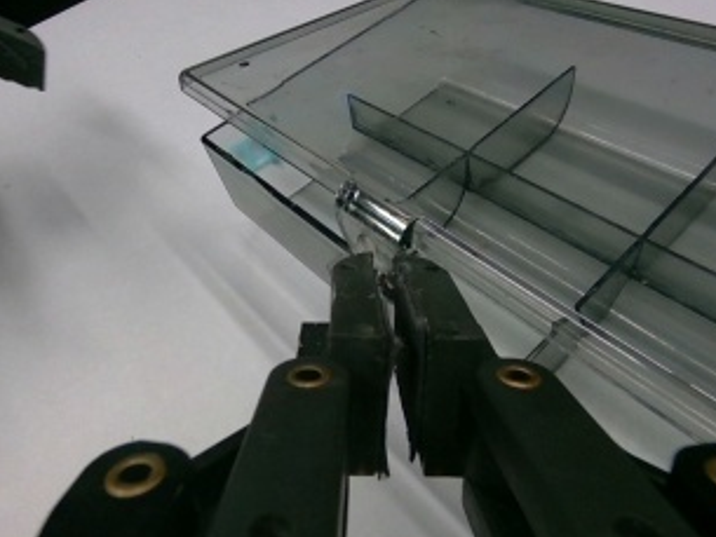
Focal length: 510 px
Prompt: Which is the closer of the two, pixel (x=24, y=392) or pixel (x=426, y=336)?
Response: Pixel (x=426, y=336).

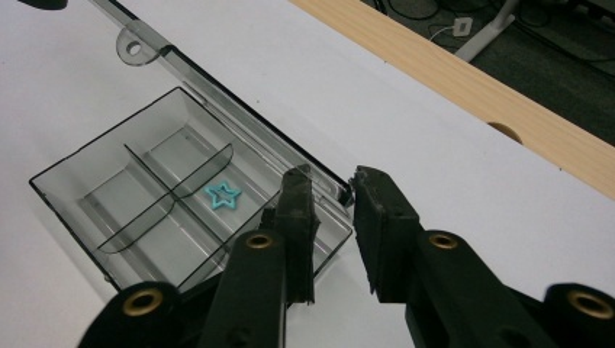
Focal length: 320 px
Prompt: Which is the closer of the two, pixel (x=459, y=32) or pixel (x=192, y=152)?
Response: Pixel (x=192, y=152).

